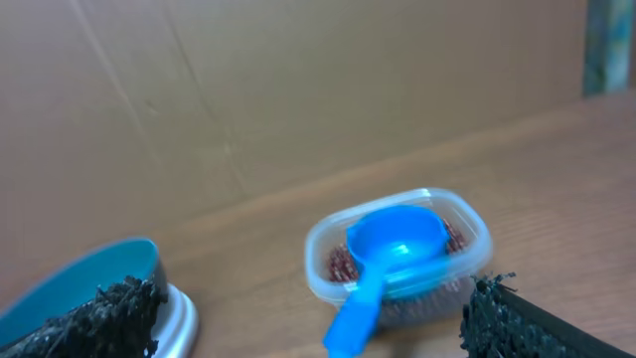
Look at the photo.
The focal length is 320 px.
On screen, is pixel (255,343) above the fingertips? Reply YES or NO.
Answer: NO.
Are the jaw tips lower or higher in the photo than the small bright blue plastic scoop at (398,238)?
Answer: In the photo, the jaw tips appear lower than the small bright blue plastic scoop at (398,238).
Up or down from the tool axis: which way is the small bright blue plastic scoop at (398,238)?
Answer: It's down.
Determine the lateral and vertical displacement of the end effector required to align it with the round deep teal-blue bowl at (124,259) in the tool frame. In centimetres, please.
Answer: Go 23.4 cm to the left and 18.2 cm down.
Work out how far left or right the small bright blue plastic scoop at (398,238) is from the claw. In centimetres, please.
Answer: From here, 8.4 cm to the right.
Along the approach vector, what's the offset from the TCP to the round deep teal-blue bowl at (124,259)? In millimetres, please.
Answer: 240 mm more.
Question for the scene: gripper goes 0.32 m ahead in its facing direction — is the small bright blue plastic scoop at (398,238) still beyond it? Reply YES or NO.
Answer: NO.
